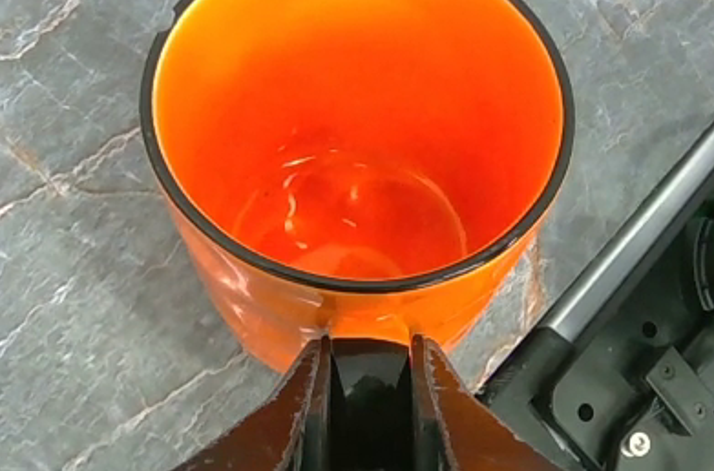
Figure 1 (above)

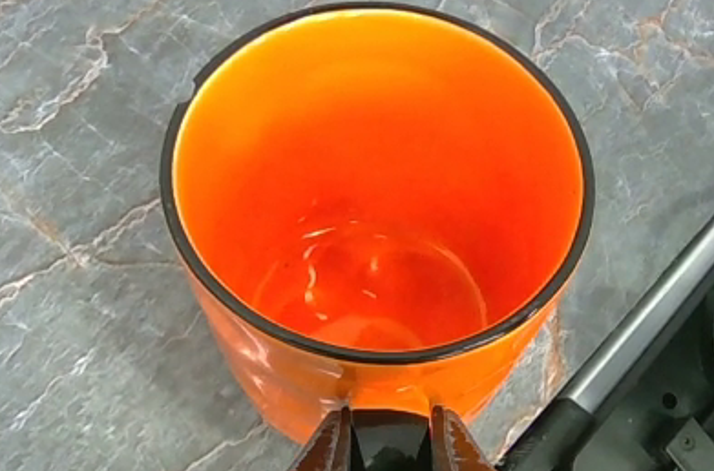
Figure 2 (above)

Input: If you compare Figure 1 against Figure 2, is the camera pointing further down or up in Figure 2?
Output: Up.
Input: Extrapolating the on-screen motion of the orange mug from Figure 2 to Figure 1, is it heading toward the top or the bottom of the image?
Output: The top.
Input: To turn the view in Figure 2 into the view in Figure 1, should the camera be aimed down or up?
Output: Down.
